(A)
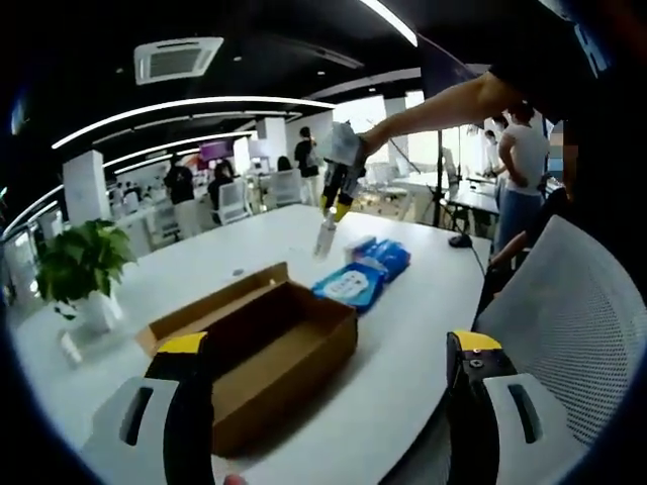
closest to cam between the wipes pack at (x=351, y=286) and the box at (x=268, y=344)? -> box
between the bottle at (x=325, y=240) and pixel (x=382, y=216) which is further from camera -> pixel (x=382, y=216)
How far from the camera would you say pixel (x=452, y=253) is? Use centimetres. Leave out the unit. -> 61.5
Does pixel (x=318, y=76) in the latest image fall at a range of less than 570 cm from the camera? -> Yes
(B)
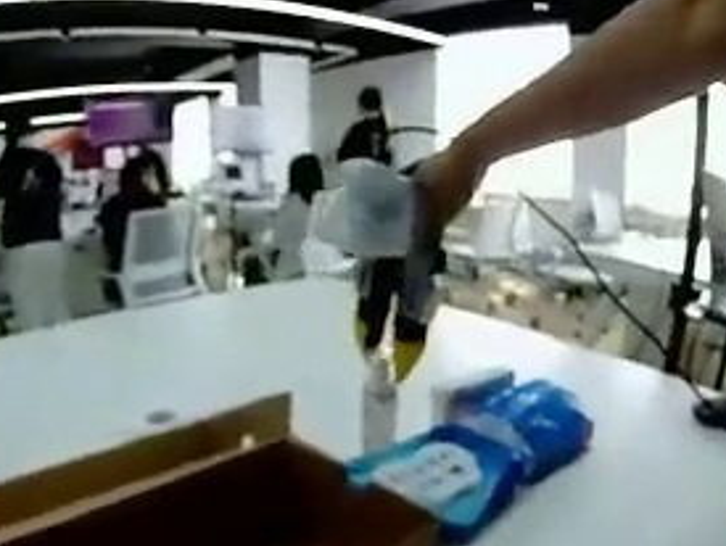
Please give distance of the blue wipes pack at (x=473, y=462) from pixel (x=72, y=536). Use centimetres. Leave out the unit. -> 35.1
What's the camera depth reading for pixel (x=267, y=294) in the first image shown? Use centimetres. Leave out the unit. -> 35.6
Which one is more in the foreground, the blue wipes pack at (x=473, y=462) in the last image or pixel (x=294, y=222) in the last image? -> blue wipes pack at (x=473, y=462) in the last image
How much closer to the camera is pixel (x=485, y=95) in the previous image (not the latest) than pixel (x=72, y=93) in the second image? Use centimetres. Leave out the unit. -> 582.1
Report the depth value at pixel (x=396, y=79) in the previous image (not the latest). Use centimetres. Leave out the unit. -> 340.7
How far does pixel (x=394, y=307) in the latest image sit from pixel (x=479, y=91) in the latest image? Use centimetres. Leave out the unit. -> 574.9
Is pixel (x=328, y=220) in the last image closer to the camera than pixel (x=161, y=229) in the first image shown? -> Yes
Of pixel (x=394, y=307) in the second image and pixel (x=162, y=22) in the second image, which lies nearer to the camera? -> pixel (x=394, y=307) in the second image
